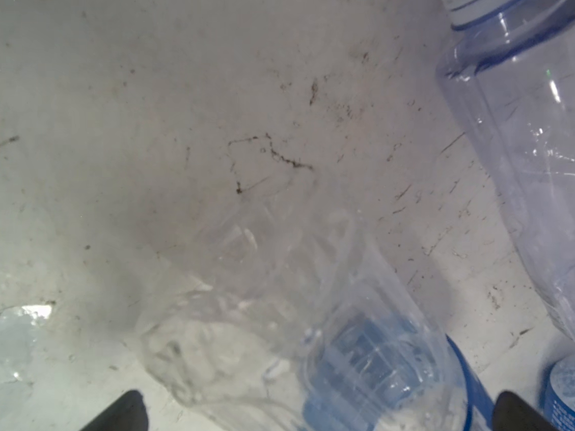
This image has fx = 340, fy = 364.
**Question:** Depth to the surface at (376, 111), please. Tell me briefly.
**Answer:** I'd say 5.0 inches.

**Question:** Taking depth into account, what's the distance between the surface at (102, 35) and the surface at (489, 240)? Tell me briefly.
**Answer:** 6.7 inches

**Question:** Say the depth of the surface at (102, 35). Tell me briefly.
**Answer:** Looks like 3.9 inches.

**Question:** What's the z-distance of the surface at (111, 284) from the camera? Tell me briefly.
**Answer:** Around 4.5 inches.

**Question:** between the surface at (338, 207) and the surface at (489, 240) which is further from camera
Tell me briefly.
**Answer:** The surface at (489, 240), it's more distant.

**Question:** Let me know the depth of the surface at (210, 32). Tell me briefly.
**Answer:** Depth: 4.2 inches.

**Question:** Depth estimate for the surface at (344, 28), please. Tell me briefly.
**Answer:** 4.6 inches.

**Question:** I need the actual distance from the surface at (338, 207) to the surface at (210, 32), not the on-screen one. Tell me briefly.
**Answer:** About 2.7 inches.

